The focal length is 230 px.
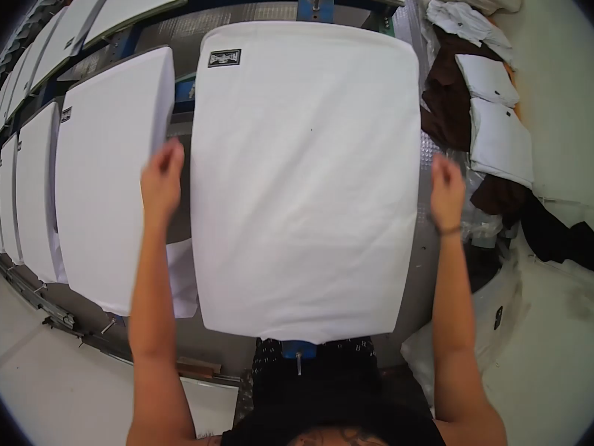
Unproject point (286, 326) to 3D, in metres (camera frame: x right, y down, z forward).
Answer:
(-0.021, 0.202, 0.415)

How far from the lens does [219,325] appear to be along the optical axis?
416 mm

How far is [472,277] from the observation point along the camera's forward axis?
1028 millimetres

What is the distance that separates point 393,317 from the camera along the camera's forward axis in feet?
1.39

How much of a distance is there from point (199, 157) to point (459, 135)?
134.4 centimetres

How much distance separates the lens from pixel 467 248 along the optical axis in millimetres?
1102

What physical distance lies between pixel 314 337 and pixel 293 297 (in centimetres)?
10.7

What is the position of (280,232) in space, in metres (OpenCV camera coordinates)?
(-0.028, 0.015, 0.380)

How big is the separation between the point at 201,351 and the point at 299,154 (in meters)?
1.62

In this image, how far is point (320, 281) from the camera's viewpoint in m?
0.40

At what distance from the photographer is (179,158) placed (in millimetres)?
322

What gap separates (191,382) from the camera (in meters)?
1.38

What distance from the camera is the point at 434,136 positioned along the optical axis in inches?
44.60

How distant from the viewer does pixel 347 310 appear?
41.0 cm

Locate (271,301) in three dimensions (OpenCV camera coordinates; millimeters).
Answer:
(-47, 145, 403)

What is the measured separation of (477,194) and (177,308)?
5.342 ft
